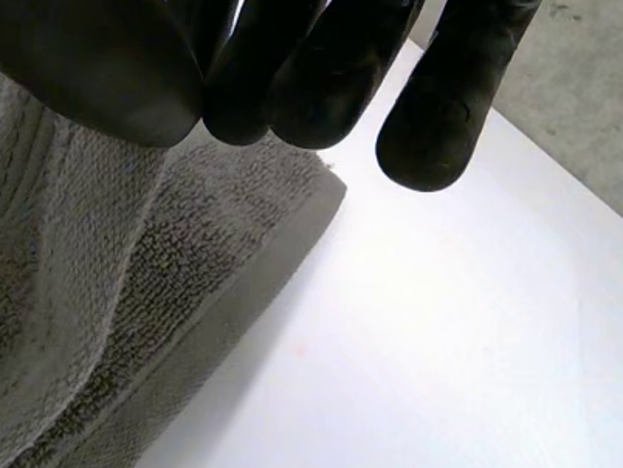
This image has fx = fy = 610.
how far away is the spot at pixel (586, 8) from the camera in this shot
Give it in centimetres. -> 57.4 cm.
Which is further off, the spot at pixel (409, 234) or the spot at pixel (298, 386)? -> The spot at pixel (409, 234).
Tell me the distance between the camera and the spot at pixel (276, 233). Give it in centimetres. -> 25.7 cm.
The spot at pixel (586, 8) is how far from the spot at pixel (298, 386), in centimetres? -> 50.7 cm.
